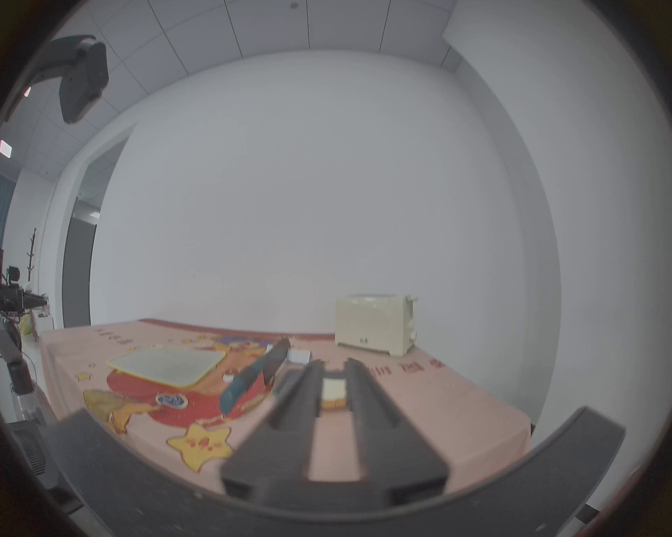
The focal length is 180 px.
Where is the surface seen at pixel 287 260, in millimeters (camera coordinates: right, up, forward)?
(-191, 30, 712)

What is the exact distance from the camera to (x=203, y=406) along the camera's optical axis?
0.624ft

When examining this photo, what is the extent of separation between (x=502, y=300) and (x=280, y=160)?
128.9 cm

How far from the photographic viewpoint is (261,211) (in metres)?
0.731

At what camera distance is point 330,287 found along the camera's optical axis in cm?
70.5

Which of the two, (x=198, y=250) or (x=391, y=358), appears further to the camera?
(x=198, y=250)

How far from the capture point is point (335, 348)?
0.508 meters

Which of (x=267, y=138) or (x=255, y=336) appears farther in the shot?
(x=267, y=138)

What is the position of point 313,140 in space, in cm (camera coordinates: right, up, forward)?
(-10.9, 61.8, 76.0)

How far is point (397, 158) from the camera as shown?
0.769 m

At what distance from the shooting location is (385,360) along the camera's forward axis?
41.2 centimetres

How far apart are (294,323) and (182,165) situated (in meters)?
1.051

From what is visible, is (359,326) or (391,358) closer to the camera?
(391,358)

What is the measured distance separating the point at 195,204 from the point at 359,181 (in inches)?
31.64

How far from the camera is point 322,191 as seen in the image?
0.746 metres

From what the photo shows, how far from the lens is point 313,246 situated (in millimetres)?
721

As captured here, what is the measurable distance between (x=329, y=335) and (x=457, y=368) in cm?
63.2

